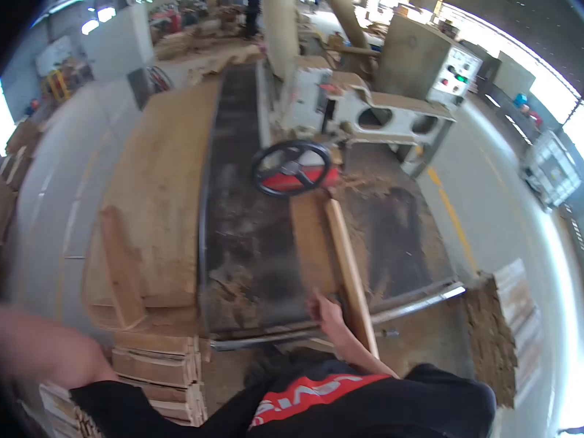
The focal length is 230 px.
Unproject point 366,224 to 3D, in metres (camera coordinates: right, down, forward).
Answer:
(0.255, 0.017, 0.743)

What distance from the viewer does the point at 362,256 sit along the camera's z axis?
691 millimetres

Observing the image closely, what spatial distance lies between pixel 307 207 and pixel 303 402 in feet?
1.943

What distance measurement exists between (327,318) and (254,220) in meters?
0.387

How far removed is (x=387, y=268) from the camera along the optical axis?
0.666 meters

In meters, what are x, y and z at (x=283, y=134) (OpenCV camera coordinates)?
(-0.030, -0.273, 0.692)

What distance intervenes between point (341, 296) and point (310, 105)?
568mm

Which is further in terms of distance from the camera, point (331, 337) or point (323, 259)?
point (323, 259)

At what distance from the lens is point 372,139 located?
30.61 inches

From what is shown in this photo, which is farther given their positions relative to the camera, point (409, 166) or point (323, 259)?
point (409, 166)

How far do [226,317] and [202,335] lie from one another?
0.404ft

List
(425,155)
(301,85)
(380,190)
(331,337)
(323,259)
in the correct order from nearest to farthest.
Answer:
(331,337)
(301,85)
(323,259)
(380,190)
(425,155)

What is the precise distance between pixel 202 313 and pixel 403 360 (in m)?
1.419

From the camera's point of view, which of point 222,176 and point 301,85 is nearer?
point 301,85

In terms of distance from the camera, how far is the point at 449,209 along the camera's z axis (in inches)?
78.45

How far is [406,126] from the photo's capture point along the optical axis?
0.747 m

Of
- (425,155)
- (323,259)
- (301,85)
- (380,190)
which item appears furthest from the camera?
(425,155)

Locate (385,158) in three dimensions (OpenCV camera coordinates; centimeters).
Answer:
(40.8, -27.3, 91.1)

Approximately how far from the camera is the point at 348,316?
56.7 cm

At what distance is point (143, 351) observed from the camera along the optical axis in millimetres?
791

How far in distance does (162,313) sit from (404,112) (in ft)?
3.437

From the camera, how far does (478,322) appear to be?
3.126ft

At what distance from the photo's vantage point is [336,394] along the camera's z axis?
223 mm
